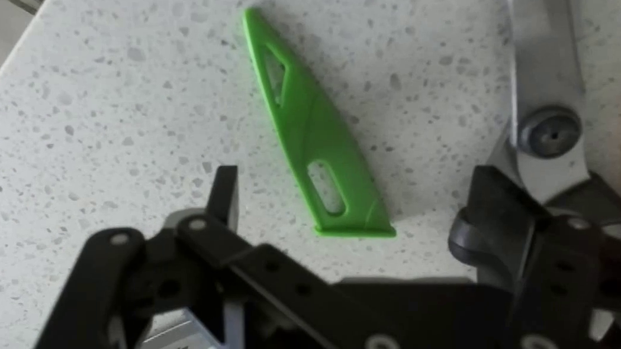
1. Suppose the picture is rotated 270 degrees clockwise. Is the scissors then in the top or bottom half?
top
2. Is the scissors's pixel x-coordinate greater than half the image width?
yes
